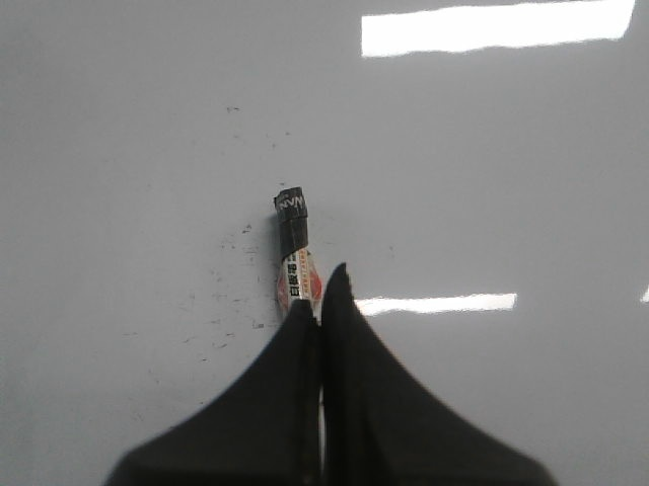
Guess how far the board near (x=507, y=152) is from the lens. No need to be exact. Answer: 0.37 m
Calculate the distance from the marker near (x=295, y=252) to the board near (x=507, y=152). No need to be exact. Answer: 0.18 m
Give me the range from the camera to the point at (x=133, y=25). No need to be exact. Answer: 0.39 m
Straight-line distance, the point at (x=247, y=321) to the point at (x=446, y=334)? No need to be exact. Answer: 0.13 m
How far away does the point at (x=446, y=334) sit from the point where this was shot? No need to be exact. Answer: 0.34 m
